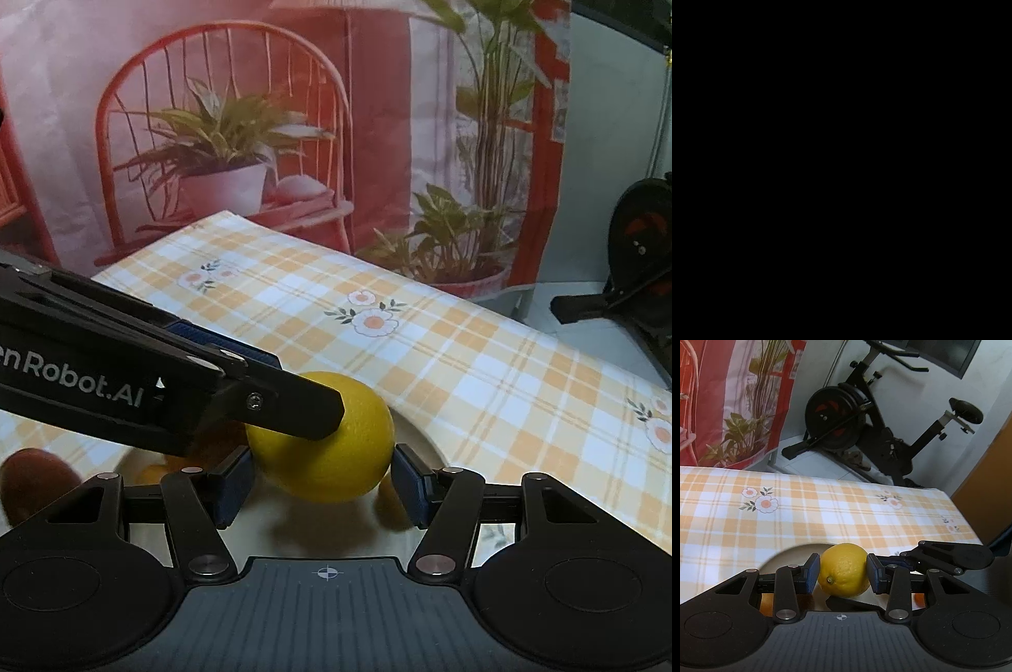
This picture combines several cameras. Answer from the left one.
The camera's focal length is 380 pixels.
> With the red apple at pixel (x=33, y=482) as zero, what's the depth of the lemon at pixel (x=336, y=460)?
About -2.6 centimetres
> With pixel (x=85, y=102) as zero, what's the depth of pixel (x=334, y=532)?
About -22.5 centimetres
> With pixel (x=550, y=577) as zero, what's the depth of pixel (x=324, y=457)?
About 8.2 centimetres
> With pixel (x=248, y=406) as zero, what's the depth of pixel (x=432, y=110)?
About 48.2 centimetres
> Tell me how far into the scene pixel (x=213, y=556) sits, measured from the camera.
About 5.6 centimetres
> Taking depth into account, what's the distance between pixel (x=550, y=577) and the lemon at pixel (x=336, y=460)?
About 8.9 centimetres
